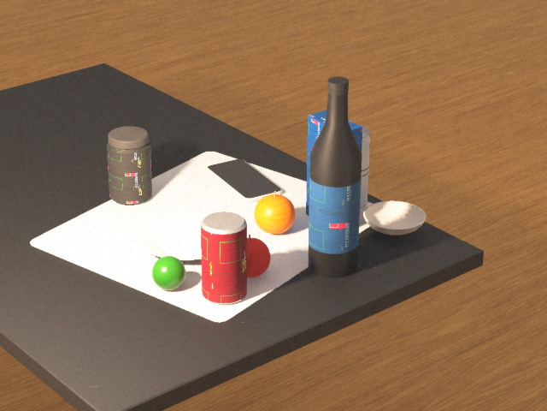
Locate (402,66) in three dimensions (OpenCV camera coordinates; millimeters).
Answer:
(460, -497, 4809)

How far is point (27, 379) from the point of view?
9.897 feet

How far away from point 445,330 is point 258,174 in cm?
105.0

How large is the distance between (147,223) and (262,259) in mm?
238

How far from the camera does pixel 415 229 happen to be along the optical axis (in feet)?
6.978

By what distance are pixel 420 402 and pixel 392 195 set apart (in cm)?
102.7

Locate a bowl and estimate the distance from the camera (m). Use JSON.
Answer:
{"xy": [394, 217], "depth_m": 2.189}

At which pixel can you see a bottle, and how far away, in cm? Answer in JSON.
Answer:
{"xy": [335, 190], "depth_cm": 195.7}

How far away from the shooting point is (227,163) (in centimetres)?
236.6

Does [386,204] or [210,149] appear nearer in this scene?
[386,204]

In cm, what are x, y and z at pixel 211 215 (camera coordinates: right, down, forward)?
(-8.9, 1.4, 193.4)

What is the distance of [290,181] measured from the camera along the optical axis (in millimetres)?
2322

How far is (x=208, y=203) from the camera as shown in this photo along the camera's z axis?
2.242 m

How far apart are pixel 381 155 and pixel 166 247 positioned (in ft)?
6.881

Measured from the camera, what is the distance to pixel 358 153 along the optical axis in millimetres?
1957

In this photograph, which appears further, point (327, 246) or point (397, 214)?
point (397, 214)

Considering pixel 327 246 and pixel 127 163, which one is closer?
pixel 327 246

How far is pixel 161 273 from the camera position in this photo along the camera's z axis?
1955 mm

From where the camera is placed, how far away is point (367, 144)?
218.2 centimetres
